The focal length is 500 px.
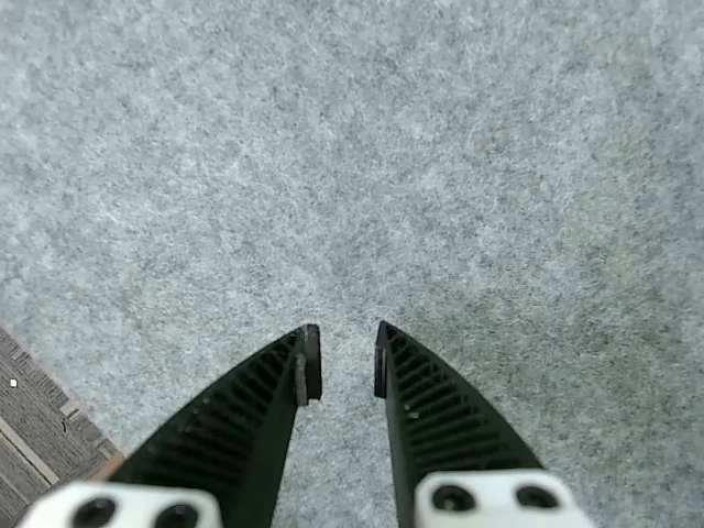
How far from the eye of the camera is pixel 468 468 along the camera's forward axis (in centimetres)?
8.3

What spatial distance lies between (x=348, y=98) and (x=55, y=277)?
140mm

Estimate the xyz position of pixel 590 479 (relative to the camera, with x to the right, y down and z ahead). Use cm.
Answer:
(9.8, 8.5, 19.4)

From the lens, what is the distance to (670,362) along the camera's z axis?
0.181 metres

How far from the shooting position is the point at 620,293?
0.583 feet

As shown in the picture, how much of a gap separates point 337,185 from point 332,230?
0.017m

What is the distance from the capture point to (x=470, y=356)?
190 millimetres

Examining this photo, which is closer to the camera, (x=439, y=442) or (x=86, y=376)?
(x=439, y=442)

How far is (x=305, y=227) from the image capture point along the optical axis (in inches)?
7.41

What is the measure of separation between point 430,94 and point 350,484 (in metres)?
0.155

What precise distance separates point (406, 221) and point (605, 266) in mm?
71

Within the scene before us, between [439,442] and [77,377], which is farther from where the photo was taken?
[77,377]

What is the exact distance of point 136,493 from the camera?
7.4 centimetres

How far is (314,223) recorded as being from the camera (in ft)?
0.615

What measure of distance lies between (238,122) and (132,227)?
60 mm

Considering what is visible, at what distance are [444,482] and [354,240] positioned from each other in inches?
4.67

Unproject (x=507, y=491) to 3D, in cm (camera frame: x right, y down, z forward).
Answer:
(2.5, 3.4, 7.5)

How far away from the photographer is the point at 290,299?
0.195m

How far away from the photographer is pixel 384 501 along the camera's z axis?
0.677 feet

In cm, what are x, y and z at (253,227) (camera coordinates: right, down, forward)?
(-3.2, -1.2, 19.1)

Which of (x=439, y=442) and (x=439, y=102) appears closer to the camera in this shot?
(x=439, y=442)
